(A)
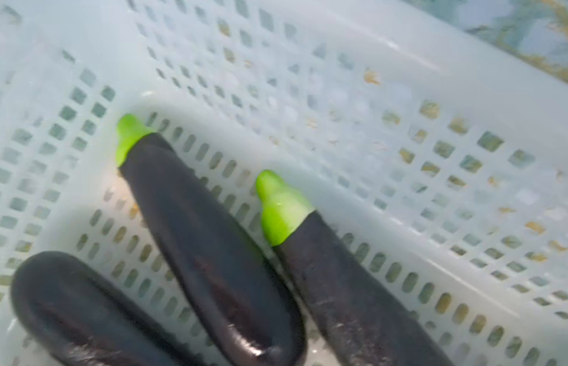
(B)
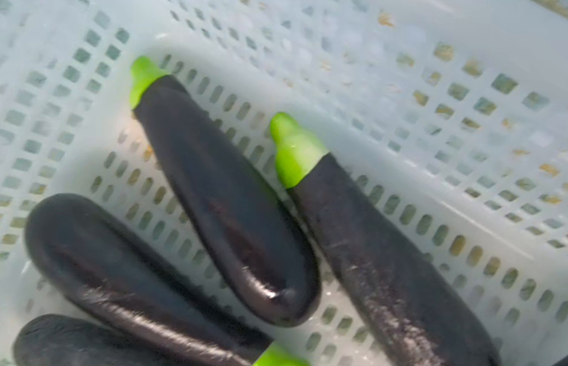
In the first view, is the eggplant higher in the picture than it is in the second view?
No
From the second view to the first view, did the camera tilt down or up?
Up
